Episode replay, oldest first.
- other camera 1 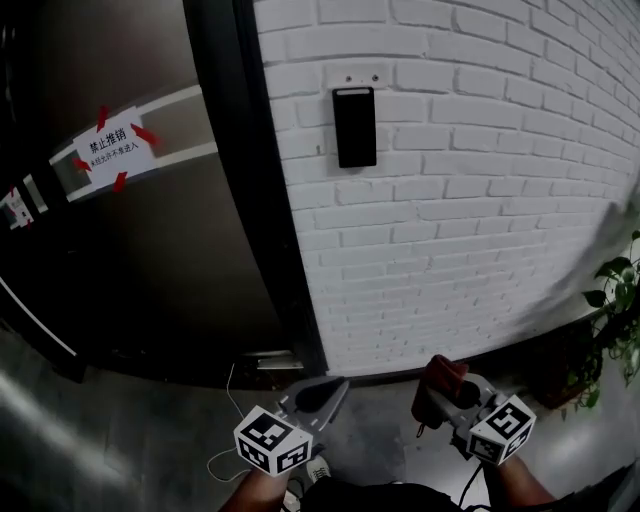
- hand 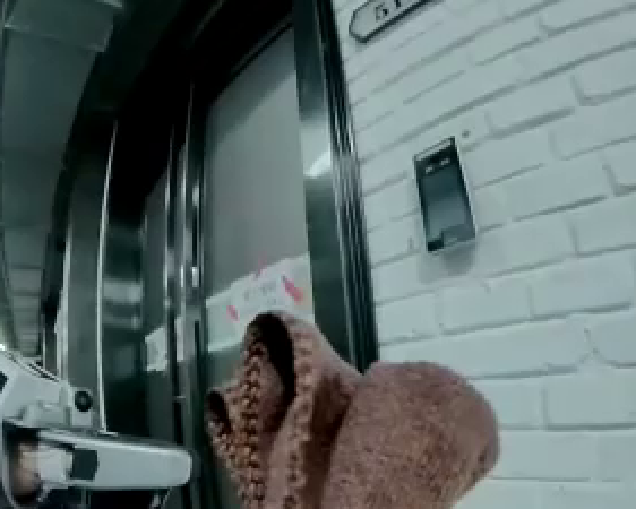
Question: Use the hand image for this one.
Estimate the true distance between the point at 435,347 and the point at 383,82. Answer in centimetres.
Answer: About 48.7 centimeters apart.

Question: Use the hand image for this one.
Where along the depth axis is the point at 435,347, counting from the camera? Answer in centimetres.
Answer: Approximately 45.4 centimeters.

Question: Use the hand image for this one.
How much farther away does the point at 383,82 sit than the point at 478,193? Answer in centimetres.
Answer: About 17.5 centimeters.

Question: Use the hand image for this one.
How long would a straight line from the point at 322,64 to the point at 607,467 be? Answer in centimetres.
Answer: Close to 83.1 centimeters.

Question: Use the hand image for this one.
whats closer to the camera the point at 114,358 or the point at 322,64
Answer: The point at 322,64 is closest.

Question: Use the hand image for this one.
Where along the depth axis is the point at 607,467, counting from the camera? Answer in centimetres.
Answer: 25.8 centimeters or so.

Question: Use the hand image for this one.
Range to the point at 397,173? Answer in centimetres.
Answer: I'd say 57.2 centimeters.

